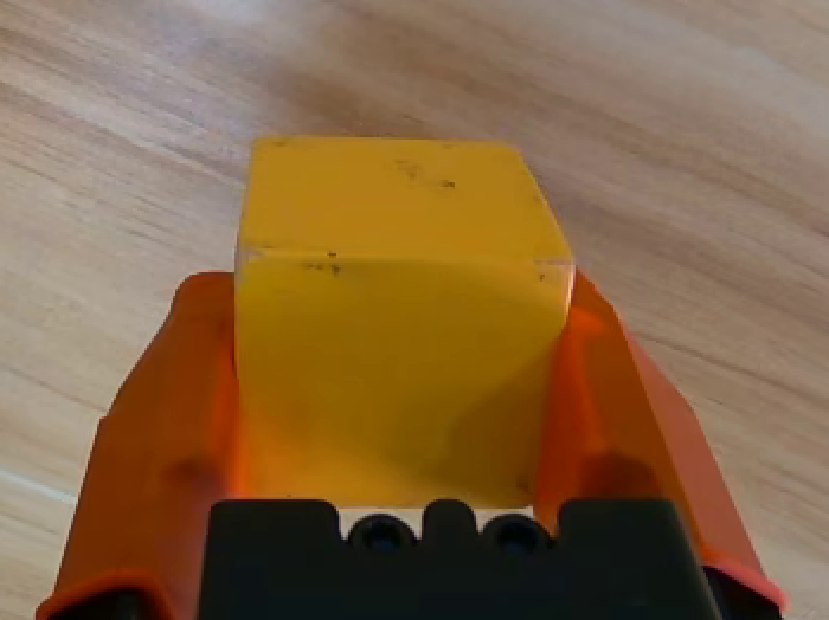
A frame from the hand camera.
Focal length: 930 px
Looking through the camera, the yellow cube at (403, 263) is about 11.4 cm away.
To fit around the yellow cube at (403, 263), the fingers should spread 4.1 cm.
